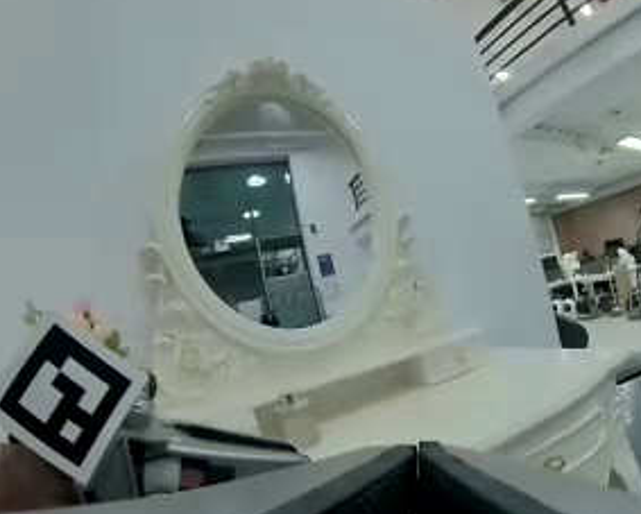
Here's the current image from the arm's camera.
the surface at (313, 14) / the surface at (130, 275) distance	0.868 meters
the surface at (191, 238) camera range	0.738 meters
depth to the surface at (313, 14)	0.945 meters
